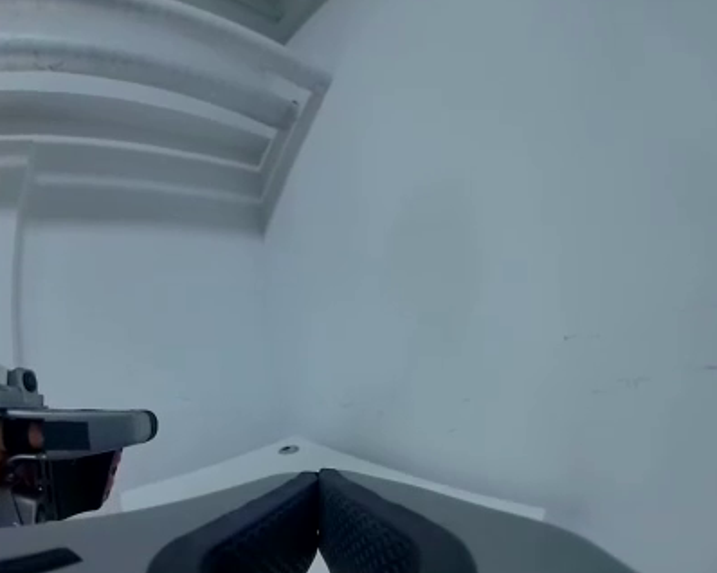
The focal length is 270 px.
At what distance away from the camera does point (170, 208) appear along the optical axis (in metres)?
0.882

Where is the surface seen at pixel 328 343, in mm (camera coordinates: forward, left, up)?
(853, 94, -181)

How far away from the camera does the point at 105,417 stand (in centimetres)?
11.7

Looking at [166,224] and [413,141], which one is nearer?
[413,141]

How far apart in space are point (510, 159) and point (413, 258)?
0.306 m

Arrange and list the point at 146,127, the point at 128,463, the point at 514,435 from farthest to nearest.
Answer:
1. the point at 146,127
2. the point at 128,463
3. the point at 514,435

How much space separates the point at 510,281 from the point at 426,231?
22.6cm

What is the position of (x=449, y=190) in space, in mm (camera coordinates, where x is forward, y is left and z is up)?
(618, -208, 223)

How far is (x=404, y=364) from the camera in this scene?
0.672 metres

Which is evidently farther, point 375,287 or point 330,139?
point 330,139

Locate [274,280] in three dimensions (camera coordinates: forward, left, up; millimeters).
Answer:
(1070, 335, 31)

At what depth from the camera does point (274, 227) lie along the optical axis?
1.084 meters

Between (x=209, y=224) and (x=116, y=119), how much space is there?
56.2cm

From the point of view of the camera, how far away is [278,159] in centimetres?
108.9

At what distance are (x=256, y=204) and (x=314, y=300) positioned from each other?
22.50 inches

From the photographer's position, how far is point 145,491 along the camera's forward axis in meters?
0.447

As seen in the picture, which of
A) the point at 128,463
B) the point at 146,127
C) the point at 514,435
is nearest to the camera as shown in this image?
the point at 514,435

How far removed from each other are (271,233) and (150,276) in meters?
0.499

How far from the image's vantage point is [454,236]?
0.607m

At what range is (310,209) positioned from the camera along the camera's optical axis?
934 millimetres

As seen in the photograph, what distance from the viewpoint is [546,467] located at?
42.5cm

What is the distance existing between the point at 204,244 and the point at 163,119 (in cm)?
53.1
